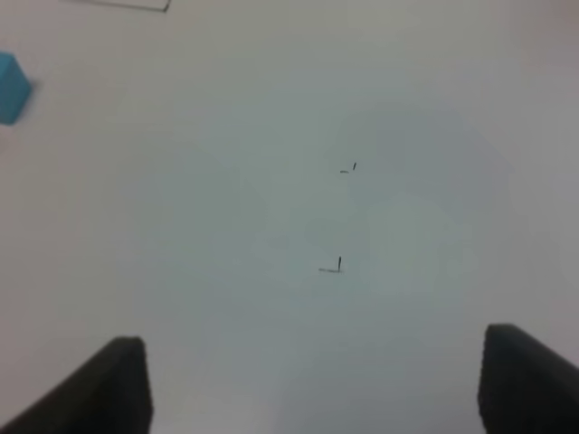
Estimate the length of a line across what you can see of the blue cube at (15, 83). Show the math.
Physical size ≈ 4.8 cm
Edges: (15, 59), (15, 121)
Size in the image = 121 - 59 = 62 px
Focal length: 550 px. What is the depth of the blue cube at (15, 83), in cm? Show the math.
Depth = focal length × physical size / size in the image = 550 × 4.8 / 62 = 42.6 cm
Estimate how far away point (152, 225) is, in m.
0.402
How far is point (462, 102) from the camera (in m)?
0.477
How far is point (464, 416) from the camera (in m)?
0.344
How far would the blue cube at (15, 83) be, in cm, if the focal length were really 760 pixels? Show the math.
Depth = focal length × physical size / size in the image = 760 × 4.8 / 62 = 58.8 cm
